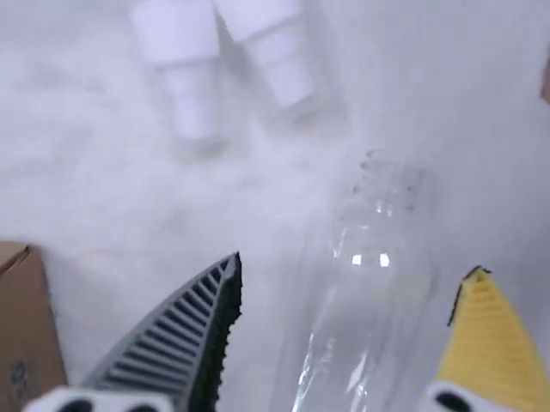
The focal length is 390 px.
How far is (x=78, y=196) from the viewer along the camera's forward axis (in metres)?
0.160

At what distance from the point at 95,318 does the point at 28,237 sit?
0.045 meters

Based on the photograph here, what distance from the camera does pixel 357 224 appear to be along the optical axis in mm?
152

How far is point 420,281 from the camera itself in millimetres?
157

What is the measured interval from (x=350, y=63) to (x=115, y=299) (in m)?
0.137

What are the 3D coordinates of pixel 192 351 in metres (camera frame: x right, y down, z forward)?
(-0.019, 0.033, 0.089)

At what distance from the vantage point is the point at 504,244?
147 millimetres

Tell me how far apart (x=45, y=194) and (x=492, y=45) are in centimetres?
17.7

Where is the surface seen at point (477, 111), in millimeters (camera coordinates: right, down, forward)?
(70, -34, 136)

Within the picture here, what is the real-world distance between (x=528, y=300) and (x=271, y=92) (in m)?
0.128

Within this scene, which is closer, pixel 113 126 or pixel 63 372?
pixel 113 126

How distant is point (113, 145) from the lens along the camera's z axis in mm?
152

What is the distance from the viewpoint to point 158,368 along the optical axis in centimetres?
8.4

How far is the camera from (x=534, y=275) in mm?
149

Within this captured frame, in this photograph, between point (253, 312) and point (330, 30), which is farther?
point (253, 312)

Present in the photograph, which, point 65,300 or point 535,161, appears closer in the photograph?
point 535,161

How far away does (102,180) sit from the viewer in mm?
157

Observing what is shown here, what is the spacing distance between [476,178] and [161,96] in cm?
11.9

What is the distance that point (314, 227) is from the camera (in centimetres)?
15.4

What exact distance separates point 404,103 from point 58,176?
0.451 ft

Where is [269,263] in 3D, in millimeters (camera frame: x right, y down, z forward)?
(-2, 23, 160)
